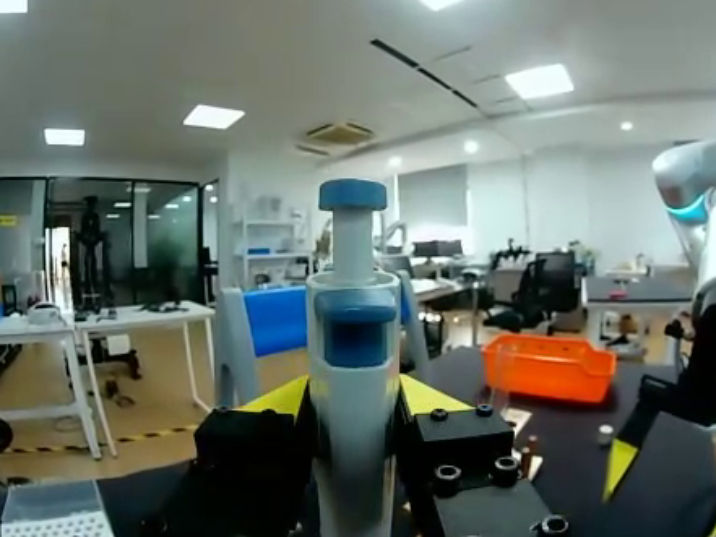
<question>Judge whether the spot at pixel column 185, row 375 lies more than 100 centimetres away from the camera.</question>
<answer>yes</answer>
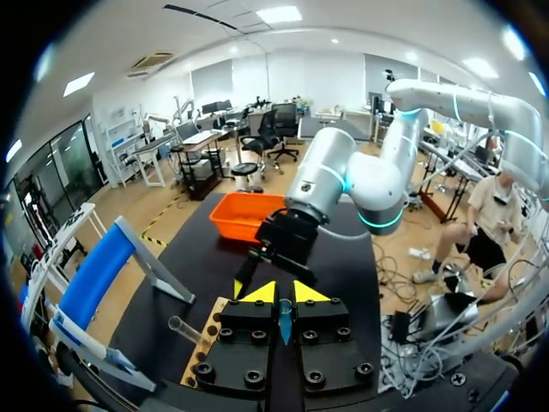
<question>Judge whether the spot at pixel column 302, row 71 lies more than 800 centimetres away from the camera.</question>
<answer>no</answer>
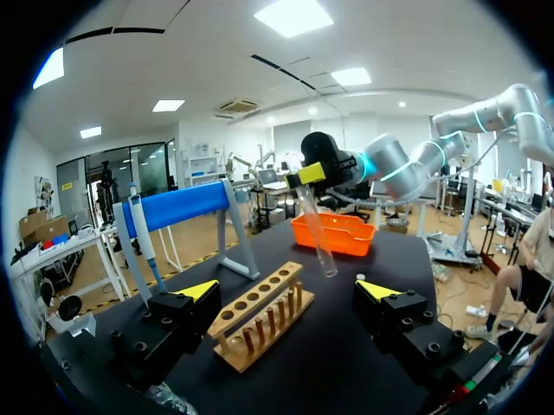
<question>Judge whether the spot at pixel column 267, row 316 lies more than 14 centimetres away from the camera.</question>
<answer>yes</answer>
